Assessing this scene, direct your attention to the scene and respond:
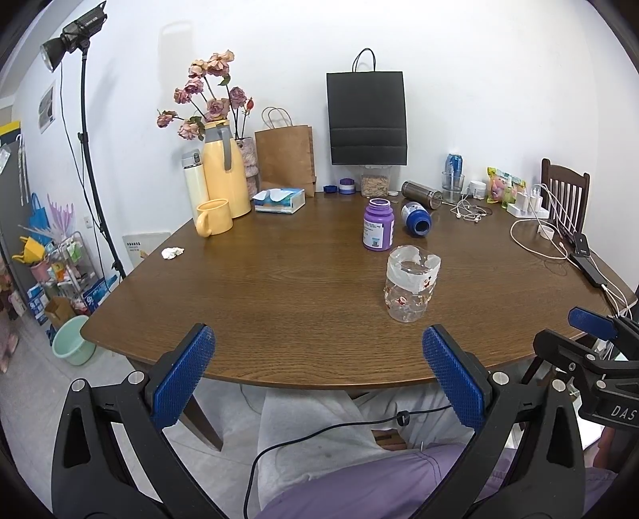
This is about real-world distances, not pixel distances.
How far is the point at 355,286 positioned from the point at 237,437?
88.8 cm

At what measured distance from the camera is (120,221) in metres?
1.067

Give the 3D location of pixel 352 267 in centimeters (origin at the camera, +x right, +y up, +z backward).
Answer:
(6.6, -2.3, -46.0)

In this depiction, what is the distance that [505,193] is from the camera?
73.7 centimetres

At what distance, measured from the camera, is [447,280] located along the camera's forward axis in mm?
398

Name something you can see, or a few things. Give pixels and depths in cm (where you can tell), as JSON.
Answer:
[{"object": "clear plastic cup", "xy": [410, 284]}, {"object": "brown wooden table", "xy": [256, 288], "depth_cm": 41.7}, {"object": "yellow mug", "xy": [214, 218], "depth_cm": 61.2}]

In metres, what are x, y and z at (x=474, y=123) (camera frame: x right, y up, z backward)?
(0.624, 0.524, -0.727)

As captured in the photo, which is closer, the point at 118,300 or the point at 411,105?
the point at 118,300

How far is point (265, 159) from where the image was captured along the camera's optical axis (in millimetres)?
850

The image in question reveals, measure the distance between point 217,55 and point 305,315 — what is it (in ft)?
2.257

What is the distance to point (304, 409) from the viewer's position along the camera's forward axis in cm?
34.2

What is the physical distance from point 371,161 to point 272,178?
369 mm

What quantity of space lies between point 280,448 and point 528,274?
0.570 meters

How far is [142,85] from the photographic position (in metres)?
0.702

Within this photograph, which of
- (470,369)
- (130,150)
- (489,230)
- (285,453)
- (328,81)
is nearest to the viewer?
(470,369)

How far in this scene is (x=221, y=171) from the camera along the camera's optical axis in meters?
0.646

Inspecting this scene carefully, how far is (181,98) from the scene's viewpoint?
619mm

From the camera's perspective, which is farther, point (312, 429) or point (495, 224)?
point (495, 224)
